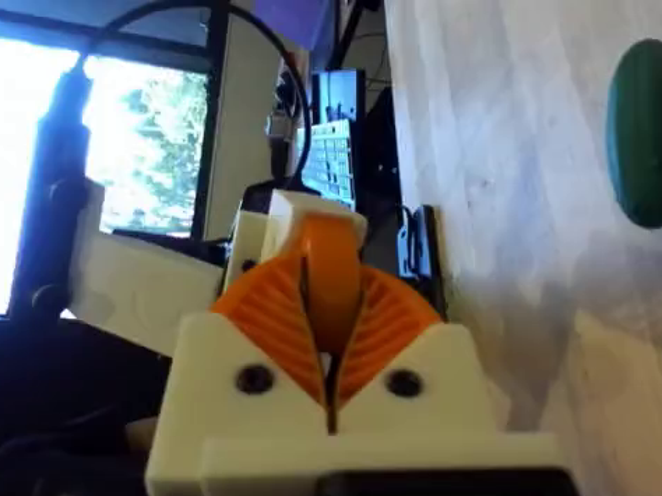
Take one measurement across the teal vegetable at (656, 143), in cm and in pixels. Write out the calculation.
Actual size ≈ 8.7 cm
Endpoints: (656, 39), (656, 228)
Size in the image = 228 - 39 = 189 px
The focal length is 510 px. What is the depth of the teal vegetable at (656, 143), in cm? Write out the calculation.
Distance from the camera = focal length × actual size / size in the image = 510 × 8.7 / 189 = 23.5 cm
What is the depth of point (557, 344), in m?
0.30
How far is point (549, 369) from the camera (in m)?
0.30
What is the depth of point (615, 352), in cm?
25.8
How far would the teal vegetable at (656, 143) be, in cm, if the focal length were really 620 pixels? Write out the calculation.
Distance from the camera = focal length × actual size / size in the image = 620 × 8.7 / 189 = 28.5 cm
